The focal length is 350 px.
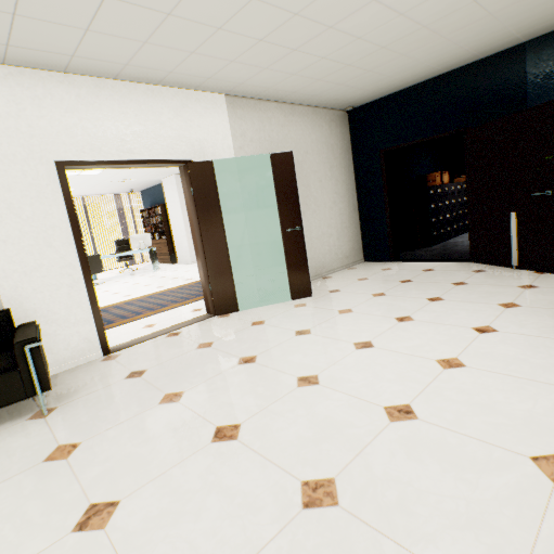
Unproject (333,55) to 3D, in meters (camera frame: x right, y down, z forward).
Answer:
(0.67, -2.65, 4.11)

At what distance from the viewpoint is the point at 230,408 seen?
2.43 m

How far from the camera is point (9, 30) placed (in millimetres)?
2742

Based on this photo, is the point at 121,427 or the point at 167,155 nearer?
the point at 121,427

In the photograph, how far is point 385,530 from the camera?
1.37 metres

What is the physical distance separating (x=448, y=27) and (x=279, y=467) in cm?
468

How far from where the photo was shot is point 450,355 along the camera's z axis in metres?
2.69

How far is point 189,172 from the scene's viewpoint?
4.51 m

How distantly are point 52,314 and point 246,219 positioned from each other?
9.02ft

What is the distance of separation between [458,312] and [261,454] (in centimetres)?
261

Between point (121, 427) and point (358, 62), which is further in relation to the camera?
point (358, 62)

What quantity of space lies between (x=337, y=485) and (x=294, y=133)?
535 cm

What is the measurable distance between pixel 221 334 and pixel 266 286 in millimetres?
1615

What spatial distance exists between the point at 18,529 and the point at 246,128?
16.1 ft

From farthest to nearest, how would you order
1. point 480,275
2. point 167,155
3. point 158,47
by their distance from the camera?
point 480,275 → point 167,155 → point 158,47

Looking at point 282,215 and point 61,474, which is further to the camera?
point 282,215

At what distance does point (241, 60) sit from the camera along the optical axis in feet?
12.7

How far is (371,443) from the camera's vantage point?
1862 mm

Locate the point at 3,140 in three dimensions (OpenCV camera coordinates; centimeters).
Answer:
(-257, -128, 325)

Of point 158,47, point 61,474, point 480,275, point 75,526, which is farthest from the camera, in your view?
point 480,275

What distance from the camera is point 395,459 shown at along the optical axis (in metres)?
1.73

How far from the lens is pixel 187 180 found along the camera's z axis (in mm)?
4589

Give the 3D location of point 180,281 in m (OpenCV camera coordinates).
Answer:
(-2.34, 0.10, 8.44)
